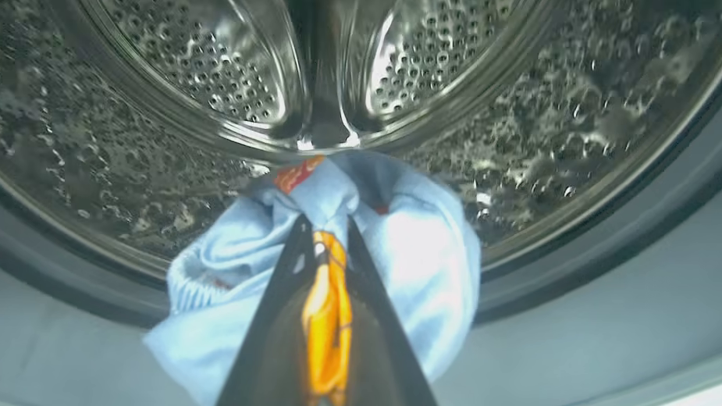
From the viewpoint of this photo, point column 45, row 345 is 7.1in away.
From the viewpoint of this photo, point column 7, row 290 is 6.8in away.
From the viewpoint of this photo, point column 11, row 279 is 6.9in away.
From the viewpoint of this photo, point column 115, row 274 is 9.2in away.
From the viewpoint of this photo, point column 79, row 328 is 7.8in away.
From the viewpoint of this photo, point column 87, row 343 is 7.8in away.
